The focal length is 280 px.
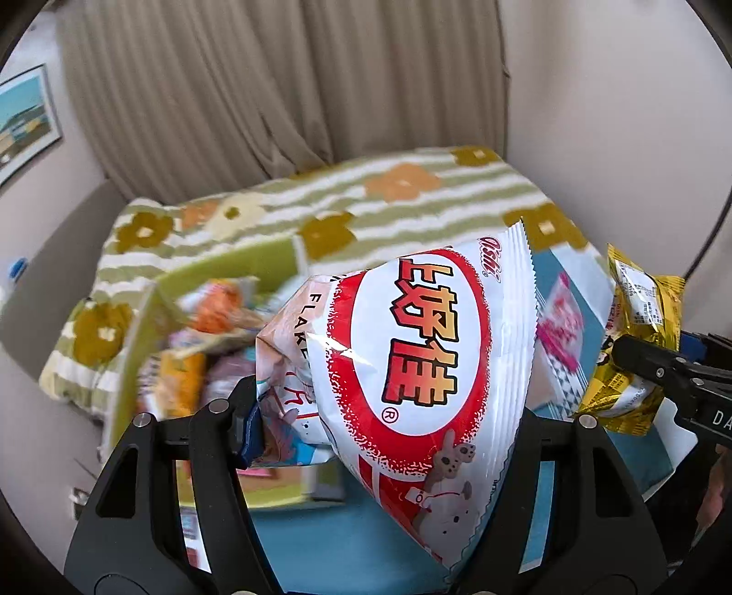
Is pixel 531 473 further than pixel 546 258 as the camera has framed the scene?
No

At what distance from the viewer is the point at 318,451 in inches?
3.35

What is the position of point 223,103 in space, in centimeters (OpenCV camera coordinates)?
(-61.2, -76.1, 91.1)

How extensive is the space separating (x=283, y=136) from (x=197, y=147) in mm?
444

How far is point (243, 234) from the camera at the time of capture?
96.5 cm

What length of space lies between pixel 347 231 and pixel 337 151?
0.62 meters

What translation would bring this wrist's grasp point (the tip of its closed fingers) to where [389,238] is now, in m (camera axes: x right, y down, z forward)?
(0.064, -0.162, 0.675)

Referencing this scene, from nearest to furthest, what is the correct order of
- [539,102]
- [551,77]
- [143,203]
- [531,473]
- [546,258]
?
[531,473], [546,258], [551,77], [539,102], [143,203]

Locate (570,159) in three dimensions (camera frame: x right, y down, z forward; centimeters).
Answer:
(78.1, -47.3, 79.7)

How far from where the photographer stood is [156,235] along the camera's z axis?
0.97m

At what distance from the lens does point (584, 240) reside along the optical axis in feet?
2.04

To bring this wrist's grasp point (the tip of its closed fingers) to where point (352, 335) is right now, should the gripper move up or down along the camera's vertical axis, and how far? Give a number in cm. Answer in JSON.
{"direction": "up", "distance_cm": 2.1}

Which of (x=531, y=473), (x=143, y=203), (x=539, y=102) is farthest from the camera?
(x=143, y=203)

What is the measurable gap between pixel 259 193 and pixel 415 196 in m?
0.66

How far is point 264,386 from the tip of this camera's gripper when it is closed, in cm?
5.6

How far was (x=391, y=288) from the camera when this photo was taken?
81mm

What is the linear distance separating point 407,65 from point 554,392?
130.1cm

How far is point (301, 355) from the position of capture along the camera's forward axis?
0.08 metres

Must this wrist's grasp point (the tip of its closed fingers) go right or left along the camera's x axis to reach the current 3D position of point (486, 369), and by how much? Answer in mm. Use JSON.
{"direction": "right", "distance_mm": 32}

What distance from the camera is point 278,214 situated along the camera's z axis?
3.314 ft

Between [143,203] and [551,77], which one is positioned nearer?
[551,77]

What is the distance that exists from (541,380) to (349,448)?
0.30 m

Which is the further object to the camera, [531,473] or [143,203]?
[143,203]

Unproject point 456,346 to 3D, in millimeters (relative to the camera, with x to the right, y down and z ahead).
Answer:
(23, 17, 70)

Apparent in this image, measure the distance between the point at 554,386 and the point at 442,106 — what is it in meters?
1.30

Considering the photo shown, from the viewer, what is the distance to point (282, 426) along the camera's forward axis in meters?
0.09

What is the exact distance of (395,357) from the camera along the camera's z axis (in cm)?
7.0
